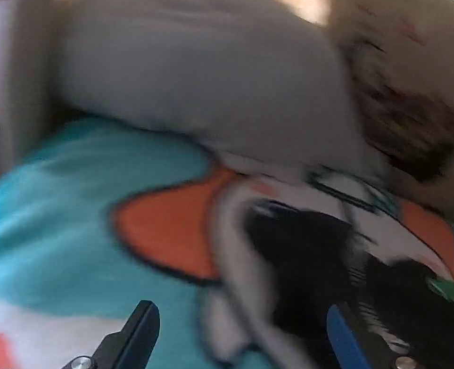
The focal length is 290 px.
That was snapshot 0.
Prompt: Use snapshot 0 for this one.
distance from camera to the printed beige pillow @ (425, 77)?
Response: 0.258 m

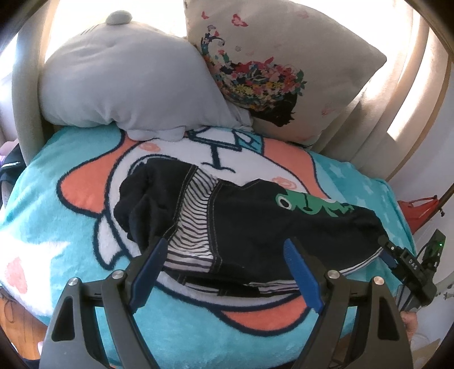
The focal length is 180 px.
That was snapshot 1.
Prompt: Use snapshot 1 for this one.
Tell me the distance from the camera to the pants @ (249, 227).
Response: 0.196 m

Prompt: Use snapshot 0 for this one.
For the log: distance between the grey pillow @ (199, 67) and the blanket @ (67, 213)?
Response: 0.176 m

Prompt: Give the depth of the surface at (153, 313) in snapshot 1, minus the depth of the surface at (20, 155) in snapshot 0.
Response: -0.136 m

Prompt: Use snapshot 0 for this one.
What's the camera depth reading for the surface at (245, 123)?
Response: 0.298 m

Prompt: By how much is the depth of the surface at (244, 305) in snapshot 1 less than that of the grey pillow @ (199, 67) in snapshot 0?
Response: 0.104 m

